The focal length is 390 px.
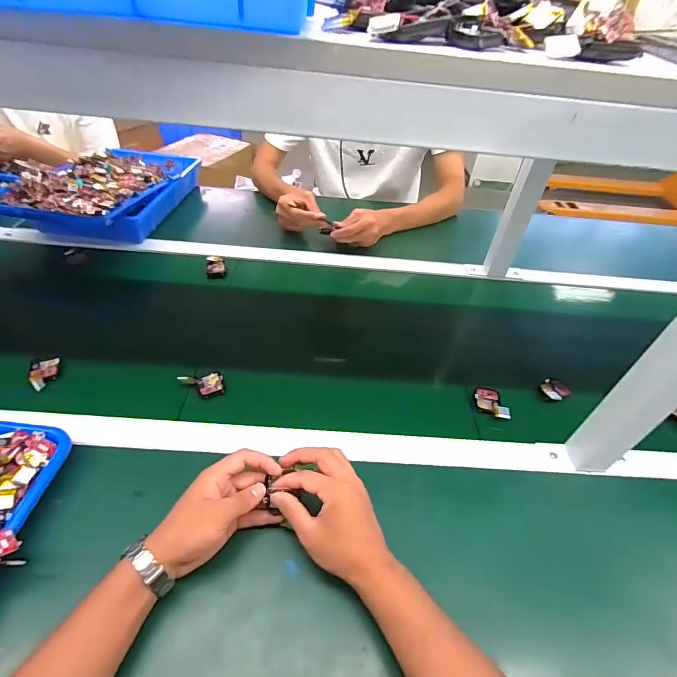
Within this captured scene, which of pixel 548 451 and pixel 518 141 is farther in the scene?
pixel 548 451

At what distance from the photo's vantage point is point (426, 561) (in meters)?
0.715

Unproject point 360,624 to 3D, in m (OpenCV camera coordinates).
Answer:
(0.021, 0.272, 0.374)

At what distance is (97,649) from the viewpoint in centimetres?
30.7

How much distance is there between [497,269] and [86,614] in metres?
0.800

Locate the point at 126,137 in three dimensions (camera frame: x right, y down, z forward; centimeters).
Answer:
(-107.6, -101.7, 199.7)

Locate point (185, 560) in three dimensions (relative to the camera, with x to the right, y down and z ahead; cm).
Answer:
(-13.9, 20.2, 35.8)

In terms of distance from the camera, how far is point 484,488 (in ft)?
2.296

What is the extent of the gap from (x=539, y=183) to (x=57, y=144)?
1101 millimetres

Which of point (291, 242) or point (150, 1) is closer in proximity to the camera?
point (150, 1)

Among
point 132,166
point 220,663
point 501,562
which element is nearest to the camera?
point 220,663

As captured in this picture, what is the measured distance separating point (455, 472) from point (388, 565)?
1.354 feet

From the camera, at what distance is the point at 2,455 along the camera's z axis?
16.67 inches

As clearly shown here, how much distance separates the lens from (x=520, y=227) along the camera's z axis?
73.2cm

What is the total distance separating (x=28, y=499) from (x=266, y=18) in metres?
0.474

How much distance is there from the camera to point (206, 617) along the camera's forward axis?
0.360 m

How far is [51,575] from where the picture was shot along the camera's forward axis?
414mm

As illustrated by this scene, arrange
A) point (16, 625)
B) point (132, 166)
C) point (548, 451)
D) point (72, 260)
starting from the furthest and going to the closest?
1. point (132, 166)
2. point (72, 260)
3. point (548, 451)
4. point (16, 625)

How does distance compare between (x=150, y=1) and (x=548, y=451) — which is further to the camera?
(x=548, y=451)

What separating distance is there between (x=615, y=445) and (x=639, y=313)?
383mm

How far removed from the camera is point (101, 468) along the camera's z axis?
45.8cm

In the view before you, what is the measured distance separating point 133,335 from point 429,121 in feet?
2.128

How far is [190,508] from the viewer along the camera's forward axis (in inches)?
14.63
